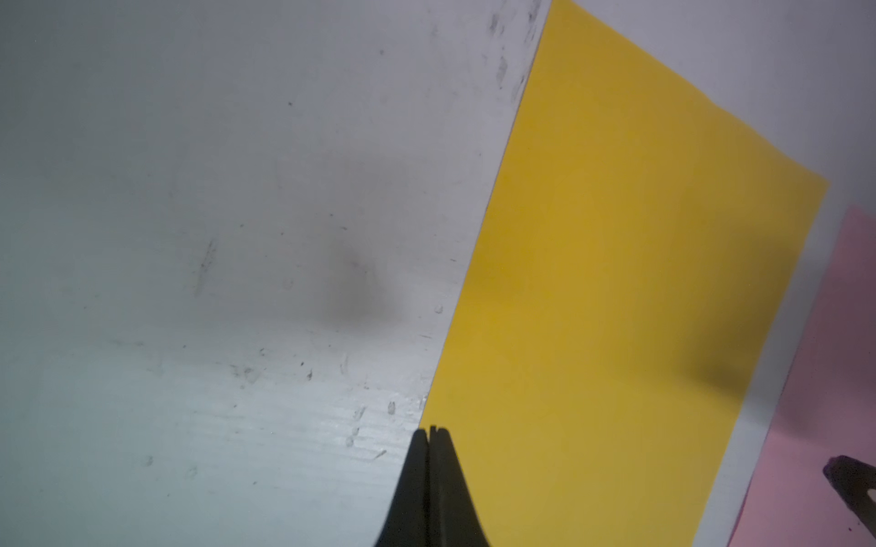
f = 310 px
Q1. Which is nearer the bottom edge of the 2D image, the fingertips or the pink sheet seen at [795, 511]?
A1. The pink sheet seen at [795, 511]

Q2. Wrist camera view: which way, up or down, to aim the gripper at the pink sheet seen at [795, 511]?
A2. Down

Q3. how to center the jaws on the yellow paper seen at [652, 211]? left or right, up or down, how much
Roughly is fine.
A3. 11 centimeters to the right and 4 centimeters up

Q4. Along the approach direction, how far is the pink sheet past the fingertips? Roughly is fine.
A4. 7 centimeters

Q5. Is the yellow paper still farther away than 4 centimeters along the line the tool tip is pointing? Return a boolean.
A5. True

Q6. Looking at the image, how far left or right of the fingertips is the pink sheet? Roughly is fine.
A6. 28 centimeters to the right

